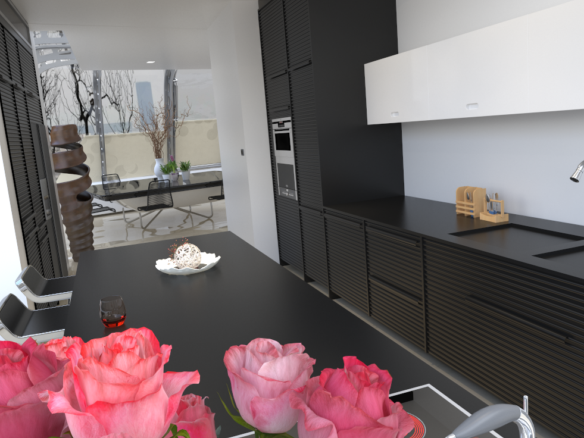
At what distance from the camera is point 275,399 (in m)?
0.30

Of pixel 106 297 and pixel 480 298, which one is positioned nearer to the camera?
pixel 106 297

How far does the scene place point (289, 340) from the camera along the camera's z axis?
1734 millimetres

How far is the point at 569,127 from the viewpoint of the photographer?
3054mm

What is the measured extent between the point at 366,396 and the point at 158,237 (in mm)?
8434

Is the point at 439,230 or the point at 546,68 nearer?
the point at 546,68

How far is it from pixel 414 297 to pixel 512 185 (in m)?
1.03

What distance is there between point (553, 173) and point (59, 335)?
2871mm

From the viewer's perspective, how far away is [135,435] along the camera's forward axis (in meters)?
0.23

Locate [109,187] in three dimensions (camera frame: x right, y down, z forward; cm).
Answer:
(-327, -56, 948)

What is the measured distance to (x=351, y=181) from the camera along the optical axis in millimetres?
4650

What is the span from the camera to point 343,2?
4.41m

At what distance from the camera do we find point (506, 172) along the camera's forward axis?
3577 mm

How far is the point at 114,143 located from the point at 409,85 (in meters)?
9.11

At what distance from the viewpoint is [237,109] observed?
230 inches

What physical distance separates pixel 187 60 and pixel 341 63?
5.75 meters

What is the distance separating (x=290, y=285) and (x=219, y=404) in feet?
3.35

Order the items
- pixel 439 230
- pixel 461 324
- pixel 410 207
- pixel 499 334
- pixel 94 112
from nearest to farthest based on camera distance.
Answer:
pixel 499 334 < pixel 461 324 < pixel 439 230 < pixel 410 207 < pixel 94 112

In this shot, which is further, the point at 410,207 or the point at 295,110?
the point at 295,110

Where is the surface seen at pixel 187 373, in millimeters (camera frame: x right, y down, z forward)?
(-53, 79, 270)

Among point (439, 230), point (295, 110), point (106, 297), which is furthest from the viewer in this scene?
point (295, 110)

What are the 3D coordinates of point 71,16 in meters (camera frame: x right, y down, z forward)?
(-2.35, -2.15, 5.60)

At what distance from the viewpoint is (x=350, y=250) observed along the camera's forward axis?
13.8 ft
